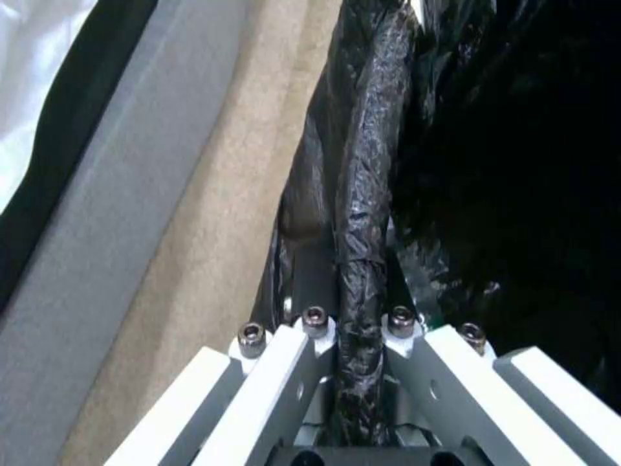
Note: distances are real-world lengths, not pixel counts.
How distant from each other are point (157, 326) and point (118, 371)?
71mm

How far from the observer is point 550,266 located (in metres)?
0.212

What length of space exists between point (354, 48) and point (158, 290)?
1.589 ft

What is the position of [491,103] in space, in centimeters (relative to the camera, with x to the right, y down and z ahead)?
(9.8, -5.5, 17.3)

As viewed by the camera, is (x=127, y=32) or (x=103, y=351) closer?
(x=127, y=32)

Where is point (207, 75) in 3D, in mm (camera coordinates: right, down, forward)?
(-188, -216, 565)

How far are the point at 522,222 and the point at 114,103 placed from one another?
1.486 ft

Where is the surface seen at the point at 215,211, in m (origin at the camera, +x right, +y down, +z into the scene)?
(-0.168, -0.033, 0.552)

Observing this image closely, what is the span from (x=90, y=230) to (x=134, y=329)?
150 millimetres

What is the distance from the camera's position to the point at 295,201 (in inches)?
5.28

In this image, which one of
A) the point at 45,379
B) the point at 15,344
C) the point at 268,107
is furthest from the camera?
the point at 268,107

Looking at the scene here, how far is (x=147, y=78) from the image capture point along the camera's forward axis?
16.86 inches

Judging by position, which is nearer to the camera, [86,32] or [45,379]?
[86,32]

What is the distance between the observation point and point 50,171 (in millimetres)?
324

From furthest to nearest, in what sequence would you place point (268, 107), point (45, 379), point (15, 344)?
point (268, 107) → point (45, 379) → point (15, 344)

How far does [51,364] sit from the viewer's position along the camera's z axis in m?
0.383

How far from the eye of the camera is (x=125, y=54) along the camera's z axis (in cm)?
40.9

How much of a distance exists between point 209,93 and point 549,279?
554 millimetres

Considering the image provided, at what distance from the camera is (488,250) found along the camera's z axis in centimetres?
21.8

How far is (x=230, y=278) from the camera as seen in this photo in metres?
0.505

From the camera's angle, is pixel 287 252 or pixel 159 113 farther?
pixel 159 113

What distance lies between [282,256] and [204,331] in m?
0.392

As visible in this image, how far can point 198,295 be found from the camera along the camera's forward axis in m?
0.500
